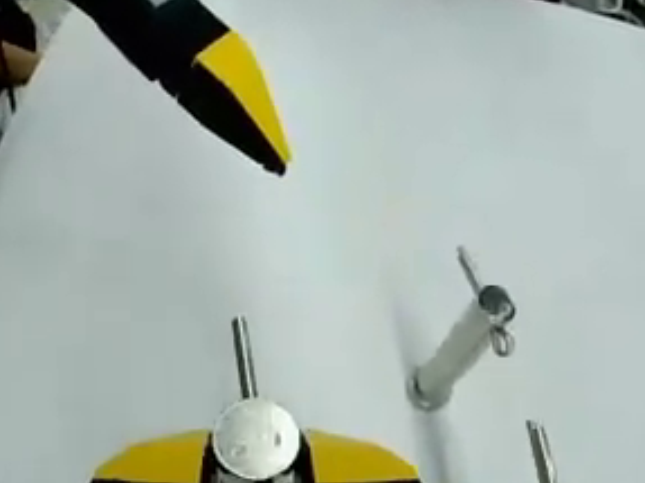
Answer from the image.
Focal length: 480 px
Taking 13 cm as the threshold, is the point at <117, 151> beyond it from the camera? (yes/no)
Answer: Yes.
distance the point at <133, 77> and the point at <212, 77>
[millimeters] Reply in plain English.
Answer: The straight-line distance between the point at <133, 77> and the point at <212, 77> is 189 mm.
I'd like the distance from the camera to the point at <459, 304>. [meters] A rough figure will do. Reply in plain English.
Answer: Measured from the camera, the point at <459, 304> is 0.21 m away.
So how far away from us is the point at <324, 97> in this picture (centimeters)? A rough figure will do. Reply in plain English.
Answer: From the viewpoint of this photo, the point at <324, 97> is 30 cm away.
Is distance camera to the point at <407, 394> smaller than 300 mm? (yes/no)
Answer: Yes.
